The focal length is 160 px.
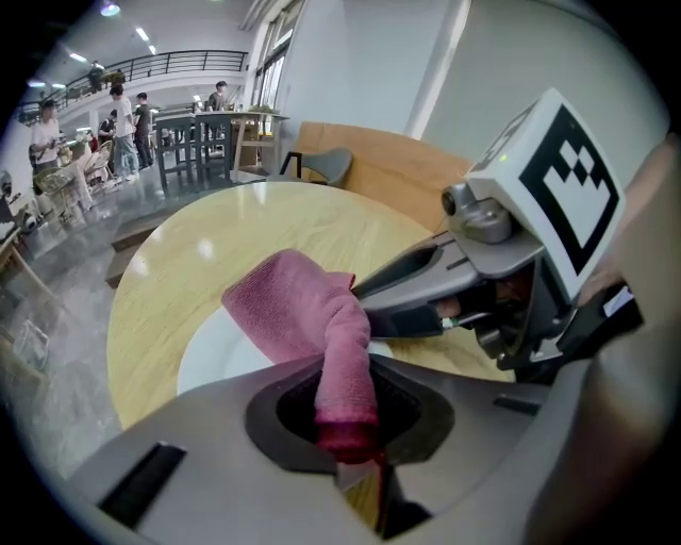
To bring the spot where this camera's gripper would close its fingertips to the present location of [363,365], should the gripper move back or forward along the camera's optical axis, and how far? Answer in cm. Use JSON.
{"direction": "back", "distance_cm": 3.3}

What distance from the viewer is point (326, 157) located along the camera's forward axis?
3.567 feet

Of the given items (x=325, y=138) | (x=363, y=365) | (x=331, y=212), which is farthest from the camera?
(x=325, y=138)

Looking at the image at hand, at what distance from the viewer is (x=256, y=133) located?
73.22 inches

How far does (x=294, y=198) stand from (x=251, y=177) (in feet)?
6.66

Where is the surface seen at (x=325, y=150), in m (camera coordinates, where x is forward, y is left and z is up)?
(1.171, 0.142, 1.040)

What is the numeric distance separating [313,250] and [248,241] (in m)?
0.09

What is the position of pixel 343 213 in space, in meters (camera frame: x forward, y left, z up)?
(0.322, -0.003, 0.123)

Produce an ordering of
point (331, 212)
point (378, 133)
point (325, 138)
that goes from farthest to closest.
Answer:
1. point (325, 138)
2. point (378, 133)
3. point (331, 212)

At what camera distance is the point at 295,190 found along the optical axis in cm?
35.0

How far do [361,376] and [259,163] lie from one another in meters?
3.21

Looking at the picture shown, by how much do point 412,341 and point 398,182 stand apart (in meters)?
0.97

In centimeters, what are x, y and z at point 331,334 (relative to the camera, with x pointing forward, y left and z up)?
(9.7, 0.6, -4.0)

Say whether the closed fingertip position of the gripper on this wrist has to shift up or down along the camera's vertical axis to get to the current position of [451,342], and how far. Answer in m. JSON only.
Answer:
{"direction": "down", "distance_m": 0.032}

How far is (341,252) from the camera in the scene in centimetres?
22.4

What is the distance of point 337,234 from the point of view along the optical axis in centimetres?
25.7

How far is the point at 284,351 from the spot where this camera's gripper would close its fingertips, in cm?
5.3

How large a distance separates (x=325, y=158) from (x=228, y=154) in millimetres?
1241

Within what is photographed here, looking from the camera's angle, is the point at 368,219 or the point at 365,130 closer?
the point at 368,219

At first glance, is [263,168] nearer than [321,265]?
No

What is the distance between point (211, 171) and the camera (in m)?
1.64

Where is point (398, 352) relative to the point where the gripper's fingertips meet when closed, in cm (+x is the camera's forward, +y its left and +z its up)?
(2.8, -4.6, -2.3)

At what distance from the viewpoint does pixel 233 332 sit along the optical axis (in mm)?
109

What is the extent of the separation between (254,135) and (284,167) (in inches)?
69.08

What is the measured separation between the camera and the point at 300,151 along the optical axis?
1395 mm

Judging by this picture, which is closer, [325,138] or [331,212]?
[331,212]

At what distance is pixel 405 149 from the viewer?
2.435 feet
